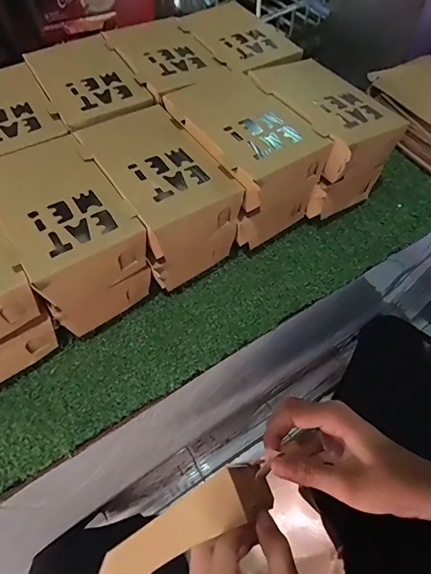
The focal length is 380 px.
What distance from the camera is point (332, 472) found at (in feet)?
0.938

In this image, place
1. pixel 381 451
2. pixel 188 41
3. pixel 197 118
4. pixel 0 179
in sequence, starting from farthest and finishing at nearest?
pixel 188 41 → pixel 197 118 → pixel 0 179 → pixel 381 451

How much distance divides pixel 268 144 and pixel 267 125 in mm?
25

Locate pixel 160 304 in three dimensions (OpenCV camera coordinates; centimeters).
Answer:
(-5.5, 1.7, 38.0)

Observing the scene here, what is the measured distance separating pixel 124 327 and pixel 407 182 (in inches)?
14.74

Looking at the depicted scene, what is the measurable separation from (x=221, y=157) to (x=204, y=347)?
172 millimetres

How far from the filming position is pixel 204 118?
35.4 centimetres

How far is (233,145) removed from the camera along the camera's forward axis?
0.333 meters

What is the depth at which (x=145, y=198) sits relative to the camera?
1.014 ft

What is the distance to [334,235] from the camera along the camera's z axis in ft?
1.391

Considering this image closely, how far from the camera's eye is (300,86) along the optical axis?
380mm

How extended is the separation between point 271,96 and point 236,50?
113 millimetres

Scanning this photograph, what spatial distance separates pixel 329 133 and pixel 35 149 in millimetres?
268

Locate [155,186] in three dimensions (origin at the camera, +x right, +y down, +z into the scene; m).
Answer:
(-0.050, -0.083, 0.315)

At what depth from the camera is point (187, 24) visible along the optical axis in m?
0.467

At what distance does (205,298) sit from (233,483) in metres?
0.167

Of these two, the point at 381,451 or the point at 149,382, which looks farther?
the point at 149,382

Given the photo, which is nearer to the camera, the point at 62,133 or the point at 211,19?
the point at 62,133

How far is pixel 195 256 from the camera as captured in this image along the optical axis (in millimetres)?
355

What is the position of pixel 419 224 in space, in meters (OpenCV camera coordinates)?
(0.228, -0.070, 0.426)

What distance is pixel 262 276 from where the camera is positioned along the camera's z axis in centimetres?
39.3

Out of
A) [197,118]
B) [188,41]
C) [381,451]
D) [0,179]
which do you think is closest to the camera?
[381,451]

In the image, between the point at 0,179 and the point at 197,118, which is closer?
the point at 0,179
